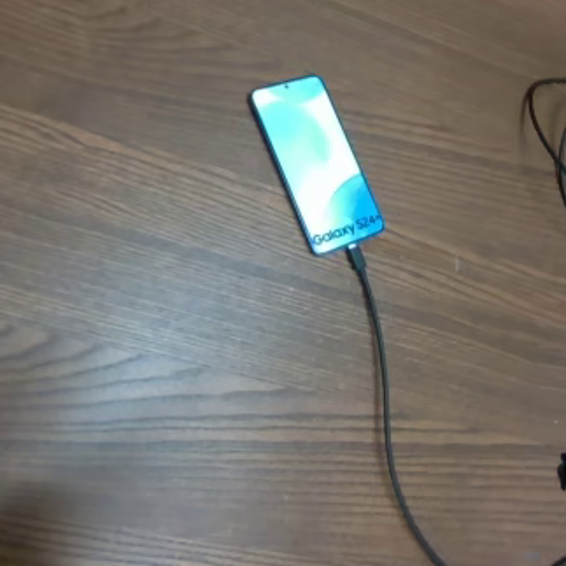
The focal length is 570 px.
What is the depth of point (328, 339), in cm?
47.8
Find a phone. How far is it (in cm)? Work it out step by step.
Pixel: (291, 107)
Endpoints: (283, 82), (350, 242)
Size in pixels = √((350 - 283)² + (242 - 82)²) = 173 px
Real size ≈ 15.5 cm
Depth = focal length × real size / size in pixels = 570 × 15.5 / 173 = 51.1 cm
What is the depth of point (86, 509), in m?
0.394
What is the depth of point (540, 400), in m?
0.530
